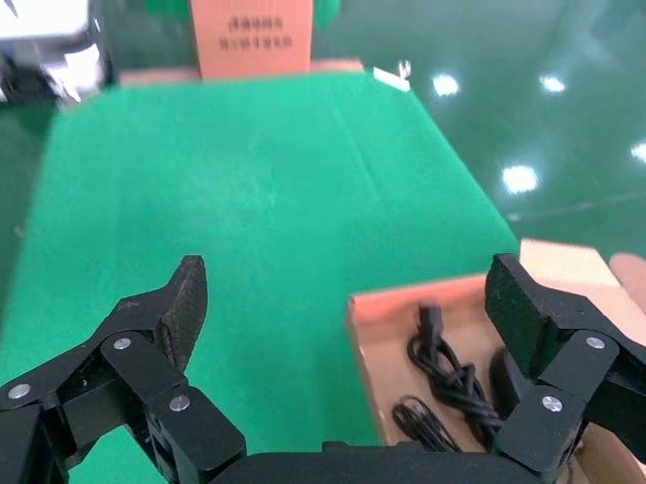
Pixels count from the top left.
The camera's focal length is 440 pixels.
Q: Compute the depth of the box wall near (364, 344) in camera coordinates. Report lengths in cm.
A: That's 43.1 centimeters.
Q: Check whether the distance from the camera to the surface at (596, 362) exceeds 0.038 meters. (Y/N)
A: Y
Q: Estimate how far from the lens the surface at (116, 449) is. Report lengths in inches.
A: Depth: 13.6 inches.
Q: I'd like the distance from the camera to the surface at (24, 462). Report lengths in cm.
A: Approximately 7.1 centimeters.
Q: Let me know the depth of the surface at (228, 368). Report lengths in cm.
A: Estimated at 40.3 centimeters.
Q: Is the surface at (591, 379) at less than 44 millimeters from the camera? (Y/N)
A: N
